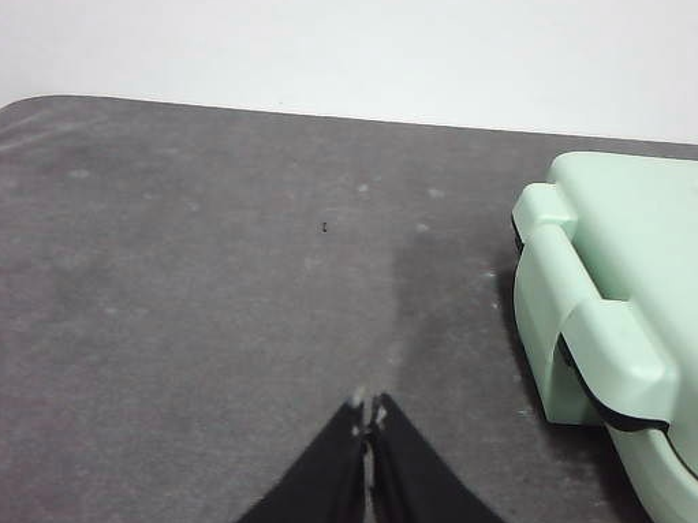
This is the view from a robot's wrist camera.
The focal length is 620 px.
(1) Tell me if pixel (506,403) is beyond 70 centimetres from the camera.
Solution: nope
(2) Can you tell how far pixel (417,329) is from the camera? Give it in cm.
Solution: 36.3 centimetres
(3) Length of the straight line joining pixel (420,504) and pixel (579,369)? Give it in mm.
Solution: 184 millimetres
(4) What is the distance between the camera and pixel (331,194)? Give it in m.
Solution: 0.519 metres
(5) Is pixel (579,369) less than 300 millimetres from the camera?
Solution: yep
